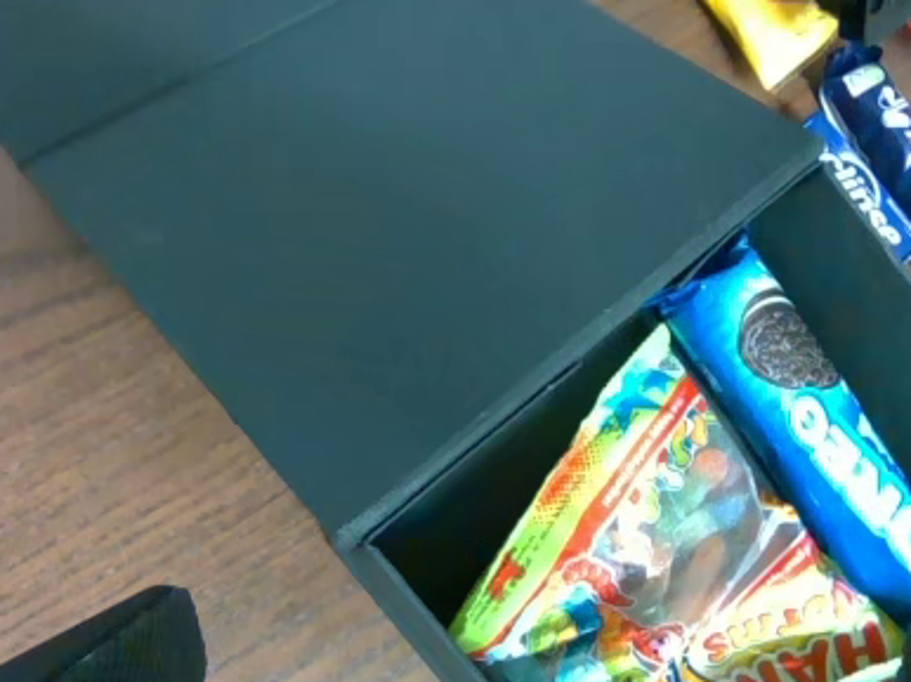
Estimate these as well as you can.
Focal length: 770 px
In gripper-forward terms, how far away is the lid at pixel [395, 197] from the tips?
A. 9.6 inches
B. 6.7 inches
B.
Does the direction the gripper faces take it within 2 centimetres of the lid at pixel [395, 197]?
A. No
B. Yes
A.
